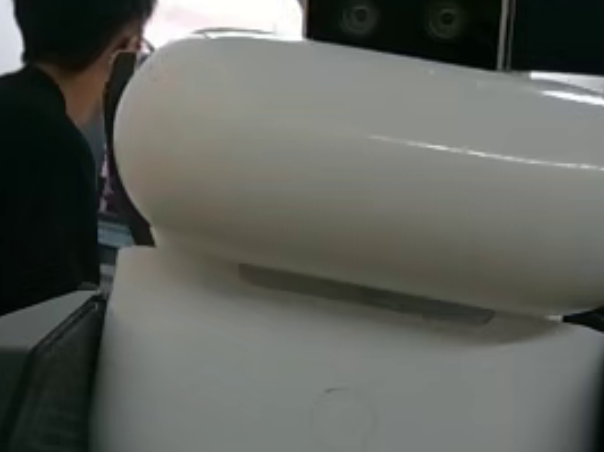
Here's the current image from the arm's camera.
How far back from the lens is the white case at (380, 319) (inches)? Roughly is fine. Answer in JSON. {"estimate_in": 3}
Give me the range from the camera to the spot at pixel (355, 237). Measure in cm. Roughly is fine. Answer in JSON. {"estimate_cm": 8}
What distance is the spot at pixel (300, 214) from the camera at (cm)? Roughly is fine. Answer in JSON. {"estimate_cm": 8}
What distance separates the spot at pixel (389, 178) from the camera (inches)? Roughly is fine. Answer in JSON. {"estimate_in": 3}
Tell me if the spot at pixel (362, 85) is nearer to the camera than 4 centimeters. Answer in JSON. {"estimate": false}
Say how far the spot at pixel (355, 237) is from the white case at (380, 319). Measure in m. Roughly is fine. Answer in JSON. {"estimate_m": 0.01}
